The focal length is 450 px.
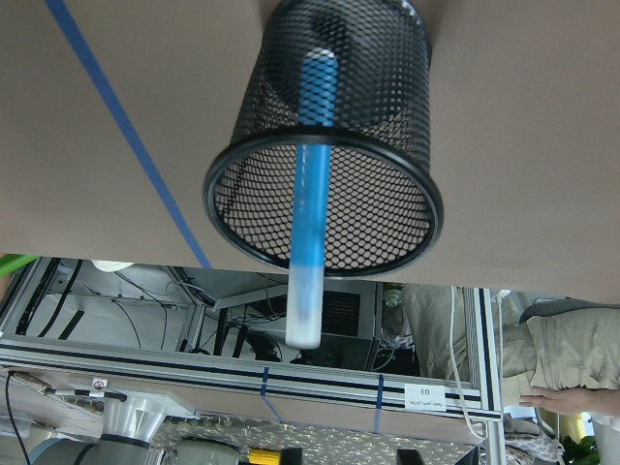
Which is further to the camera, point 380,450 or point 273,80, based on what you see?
point 380,450

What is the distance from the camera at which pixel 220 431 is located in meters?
1.395

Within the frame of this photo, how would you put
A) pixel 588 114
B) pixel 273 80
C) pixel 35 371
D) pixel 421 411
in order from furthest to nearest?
pixel 35 371, pixel 421 411, pixel 588 114, pixel 273 80

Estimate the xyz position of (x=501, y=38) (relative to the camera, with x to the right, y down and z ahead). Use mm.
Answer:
(87, -88, 202)

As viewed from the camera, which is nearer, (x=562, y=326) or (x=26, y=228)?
(x=26, y=228)

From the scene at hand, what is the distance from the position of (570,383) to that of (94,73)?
1343 mm

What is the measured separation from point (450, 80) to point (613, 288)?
0.837 feet

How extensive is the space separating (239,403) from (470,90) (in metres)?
0.977

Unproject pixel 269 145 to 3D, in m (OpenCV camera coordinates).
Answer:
(-0.013, -0.027, 0.143)

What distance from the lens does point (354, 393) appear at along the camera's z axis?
3.063ft

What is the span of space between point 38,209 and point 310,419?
895 mm

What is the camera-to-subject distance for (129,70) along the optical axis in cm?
24.6

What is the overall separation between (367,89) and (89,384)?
1.123 meters

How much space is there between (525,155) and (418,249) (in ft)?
0.411

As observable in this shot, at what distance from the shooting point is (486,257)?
351 mm

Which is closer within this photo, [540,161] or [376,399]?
[540,161]

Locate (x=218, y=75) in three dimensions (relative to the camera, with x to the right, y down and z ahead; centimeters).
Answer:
(-4.9, -8.4, 24.1)

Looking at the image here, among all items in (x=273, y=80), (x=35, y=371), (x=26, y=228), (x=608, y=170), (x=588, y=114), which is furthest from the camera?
(x=35, y=371)

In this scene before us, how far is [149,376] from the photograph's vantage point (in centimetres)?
99.3

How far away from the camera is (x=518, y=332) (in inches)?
52.45

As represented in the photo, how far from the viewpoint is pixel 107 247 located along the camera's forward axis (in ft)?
1.385

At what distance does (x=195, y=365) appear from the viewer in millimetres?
996

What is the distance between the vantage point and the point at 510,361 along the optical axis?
1257mm
